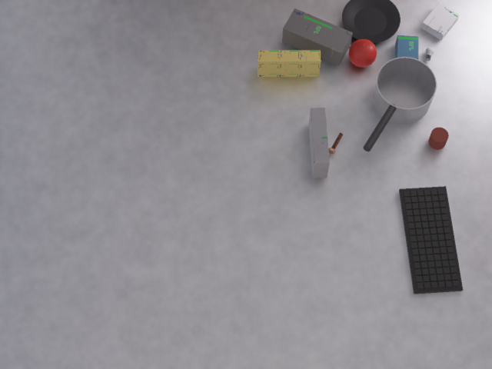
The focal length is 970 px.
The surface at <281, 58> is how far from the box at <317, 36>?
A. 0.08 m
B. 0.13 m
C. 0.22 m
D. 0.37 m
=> B
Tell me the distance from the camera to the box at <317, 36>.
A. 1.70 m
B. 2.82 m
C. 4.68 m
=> B
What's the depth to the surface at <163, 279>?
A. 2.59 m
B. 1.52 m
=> A
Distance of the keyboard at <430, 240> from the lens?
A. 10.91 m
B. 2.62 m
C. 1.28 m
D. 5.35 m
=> B
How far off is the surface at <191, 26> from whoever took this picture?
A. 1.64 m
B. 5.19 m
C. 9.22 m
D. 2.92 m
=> D
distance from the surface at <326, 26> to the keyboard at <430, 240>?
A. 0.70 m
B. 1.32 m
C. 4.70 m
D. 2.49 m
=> A
